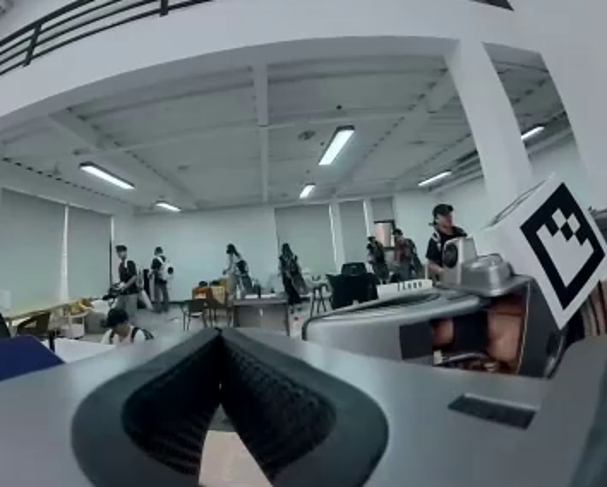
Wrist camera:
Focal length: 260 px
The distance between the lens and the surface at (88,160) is 96.1 in.
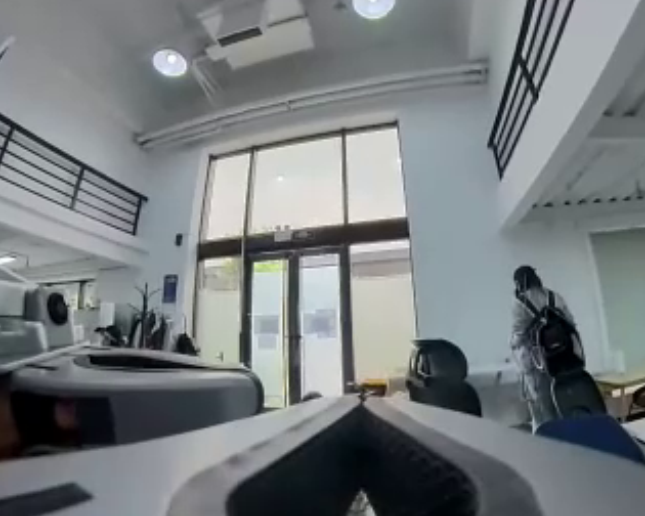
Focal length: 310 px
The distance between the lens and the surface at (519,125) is 103.9 in.
